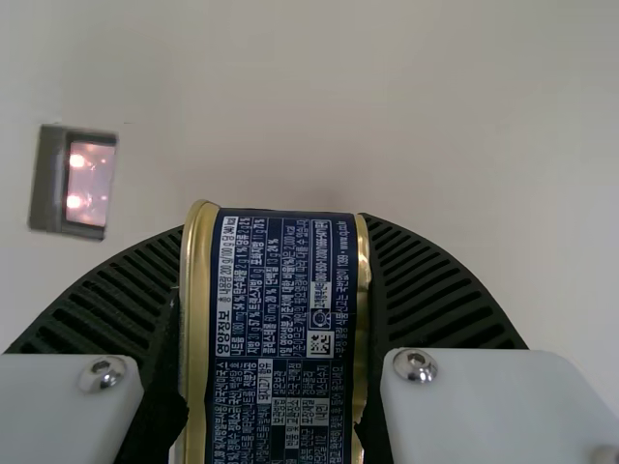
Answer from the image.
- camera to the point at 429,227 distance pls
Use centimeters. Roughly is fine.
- Looks like 19 centimeters.
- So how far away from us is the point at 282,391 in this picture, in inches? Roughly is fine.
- 4 inches.
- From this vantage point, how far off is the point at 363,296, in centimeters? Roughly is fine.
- 10 centimeters.
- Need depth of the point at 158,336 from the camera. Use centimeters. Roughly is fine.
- About 8 centimeters.
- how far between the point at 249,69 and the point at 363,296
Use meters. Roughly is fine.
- 0.15 meters or so.
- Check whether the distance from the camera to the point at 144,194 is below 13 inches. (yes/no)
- Yes.
